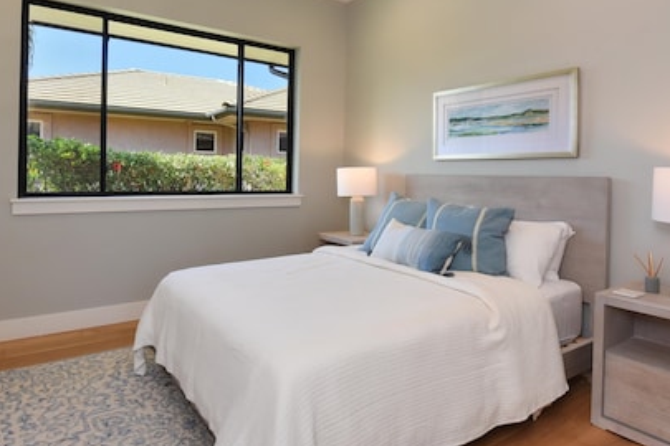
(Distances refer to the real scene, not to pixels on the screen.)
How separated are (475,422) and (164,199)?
9.08 feet

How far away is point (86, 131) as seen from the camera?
337 centimetres

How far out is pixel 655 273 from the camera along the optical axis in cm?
235

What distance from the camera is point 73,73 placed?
10.8 feet

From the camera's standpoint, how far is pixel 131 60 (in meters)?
3.51

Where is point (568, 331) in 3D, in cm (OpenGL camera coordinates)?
(129, -58, -257)

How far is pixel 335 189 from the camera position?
4570 mm

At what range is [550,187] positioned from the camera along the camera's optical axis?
2.79 metres

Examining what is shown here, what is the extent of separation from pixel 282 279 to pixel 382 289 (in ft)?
1.76

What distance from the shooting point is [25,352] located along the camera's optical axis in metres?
2.99

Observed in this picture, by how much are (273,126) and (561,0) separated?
2.61 m

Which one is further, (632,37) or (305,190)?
(305,190)

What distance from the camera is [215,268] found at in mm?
2613

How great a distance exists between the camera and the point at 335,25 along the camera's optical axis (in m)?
4.36

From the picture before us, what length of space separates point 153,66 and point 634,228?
11.8 ft

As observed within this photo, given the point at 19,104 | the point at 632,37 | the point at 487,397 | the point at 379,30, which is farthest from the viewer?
the point at 379,30

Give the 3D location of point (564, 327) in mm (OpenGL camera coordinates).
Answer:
(1258, -560, -2539)

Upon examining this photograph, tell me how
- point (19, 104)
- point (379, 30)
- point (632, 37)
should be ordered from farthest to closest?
point (379, 30), point (19, 104), point (632, 37)

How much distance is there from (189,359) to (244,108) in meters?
2.64

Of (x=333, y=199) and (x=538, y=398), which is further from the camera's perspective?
(x=333, y=199)

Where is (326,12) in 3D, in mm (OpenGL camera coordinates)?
(-82, 2105, -4293)

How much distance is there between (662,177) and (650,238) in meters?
0.53

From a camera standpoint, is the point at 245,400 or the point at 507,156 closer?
the point at 245,400
